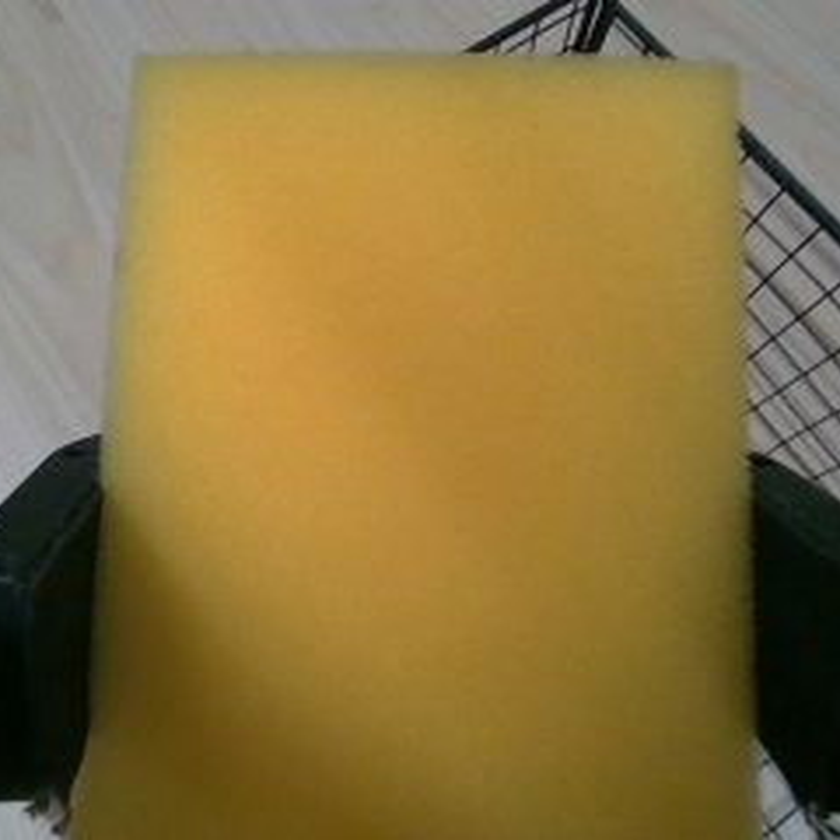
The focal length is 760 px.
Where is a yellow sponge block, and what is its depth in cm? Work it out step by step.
Position in the image: (428, 460)
Edge pixels: (103, 446), (743, 446)
Size in pixels = 743 - 103 = 640 px
Actual size ≈ 6.7 cm
Depth = focal length × actual size / size in pixels = 760 × 6.7 / 640 = 8.0 cm
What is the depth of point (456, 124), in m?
0.079
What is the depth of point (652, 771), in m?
0.075
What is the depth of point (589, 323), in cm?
7.8
